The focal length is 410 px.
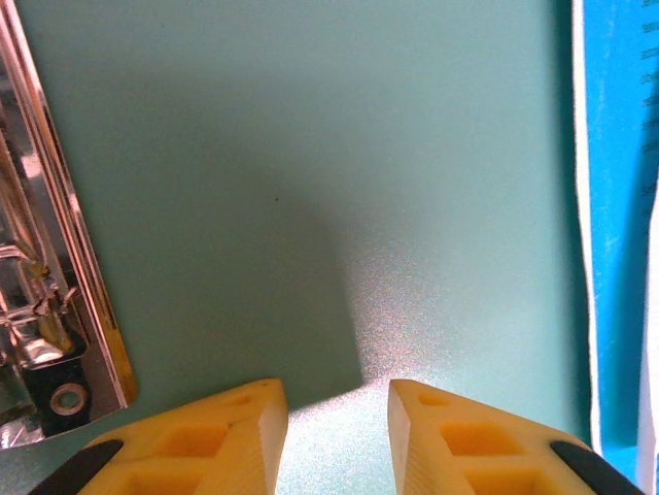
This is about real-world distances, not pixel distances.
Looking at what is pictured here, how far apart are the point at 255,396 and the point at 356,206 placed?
0.146 feet

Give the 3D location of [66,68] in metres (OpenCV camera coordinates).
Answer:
(-0.043, -0.030, 0.066)

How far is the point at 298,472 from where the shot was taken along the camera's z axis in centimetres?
9.9

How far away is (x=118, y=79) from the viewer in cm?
6.8

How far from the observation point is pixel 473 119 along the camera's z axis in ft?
0.314

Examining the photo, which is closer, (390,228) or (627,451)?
(390,228)

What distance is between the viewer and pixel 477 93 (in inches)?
3.72

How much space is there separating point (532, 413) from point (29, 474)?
0.131 meters

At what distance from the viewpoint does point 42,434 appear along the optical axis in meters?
0.077

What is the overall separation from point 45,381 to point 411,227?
8.1cm

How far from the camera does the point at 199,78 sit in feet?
0.238

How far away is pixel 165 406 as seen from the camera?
8.4cm

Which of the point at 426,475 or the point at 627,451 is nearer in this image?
the point at 426,475

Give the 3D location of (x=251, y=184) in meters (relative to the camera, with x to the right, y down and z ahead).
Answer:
(-0.015, -0.013, 0.080)

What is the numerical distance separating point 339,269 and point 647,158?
0.089 m

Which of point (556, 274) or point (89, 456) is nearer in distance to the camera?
point (89, 456)

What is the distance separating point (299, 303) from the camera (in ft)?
0.293

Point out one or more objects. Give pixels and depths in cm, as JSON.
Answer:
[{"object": "clip", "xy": [41, 259], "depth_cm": 7.1}]
